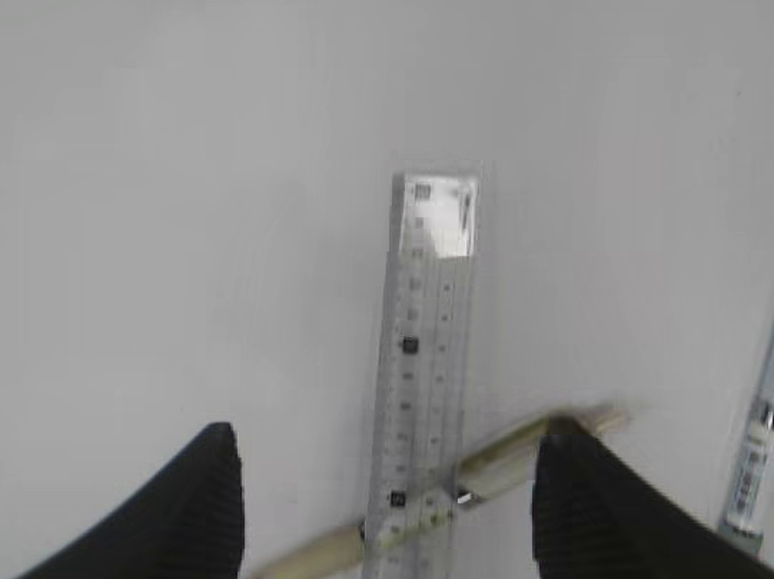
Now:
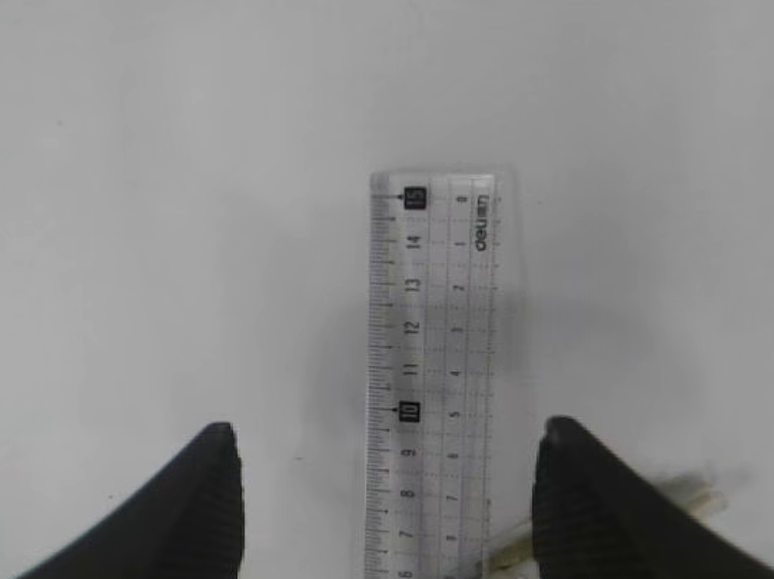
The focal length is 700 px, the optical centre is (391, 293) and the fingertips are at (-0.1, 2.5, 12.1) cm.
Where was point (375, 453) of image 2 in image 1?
[383, 377]
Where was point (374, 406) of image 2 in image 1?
[384, 342]
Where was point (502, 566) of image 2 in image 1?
[471, 468]
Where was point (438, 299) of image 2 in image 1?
[435, 265]
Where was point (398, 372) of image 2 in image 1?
[403, 316]
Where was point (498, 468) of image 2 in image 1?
[471, 389]
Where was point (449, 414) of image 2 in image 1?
[438, 348]
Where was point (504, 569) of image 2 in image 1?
[472, 470]
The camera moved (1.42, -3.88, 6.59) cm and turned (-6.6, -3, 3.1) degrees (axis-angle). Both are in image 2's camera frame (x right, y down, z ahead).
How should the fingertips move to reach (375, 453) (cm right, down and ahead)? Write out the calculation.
In image 1: (383, 377)
Lens distortion: small
With the camera's turn undone = (383, 377) rotated by (6.6, 3, -3.1) degrees = (422, 295)
Shift in y = 295 − 453 = -158 px
Pixels from centre = 295 − 293 = 2 px
Depth = (focal length × move down − pixels from centre × move ahead) ÷ shift = (700 × (-3.88) − 2 × 6.59) ÷ (-158) = (-2716 − 13.18) ÷ (-158) = -2729.18 ÷ (-158) = 17.3 cm
Right of the camera = (x − centre x) × depth ÷ focal length = (375 − 391) × 17.3 ÷ 700 = -0.4 cm
Down from the camera = (y − centre y) × depth ÷ focal length = (453 − 293) × 17.3 ÷ 700 = 4.0 cm
From the fingertips = (right, down, depth) − fingertips = (-0.4, 4.0, 17.3) − (-0.1, 2.5, 12.1) = (-0.3, 1.5, 5.2) cm
Is that point where the fingertips would close? no
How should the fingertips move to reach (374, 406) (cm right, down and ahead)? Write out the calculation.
In image 1: (384, 342)
Lens distortion: small
With the camera's turn undone = (384, 342) rotated by (6.6, 3, -3.1) degrees = (421, 261)
Shift in y = 261 − 406 = -145 px
Pixels from centre = 261 − 293 = -32 px
Depth = (focal length × move down − pixels from centre × move ahead) ÷ shift = (700 × (-3.88) − (-32) × 6.59) ÷ (-145) = (-2716 − (-210.88)) ÷ (-145) = -2505.12 ÷ (-145) = 17.3 cm
Right of the camera = (x − centre x) × depth ÷ focal length = (374 − 391) × 17.3 ÷ 700 = -0.4 cm
Down from the camera = (y − centre y) × depth ÷ focal length = (406 − 293) × 17.3 ÷ 700 = 2.8 cm
From the fingertips = (right, down, depth) − fingertips = (-0.4, 2.8, 17.3) − (-0.1, 2.5, 12.1) = (-0.3, 0.3, 5.2) cm
Is that point where the fingertips would close? no
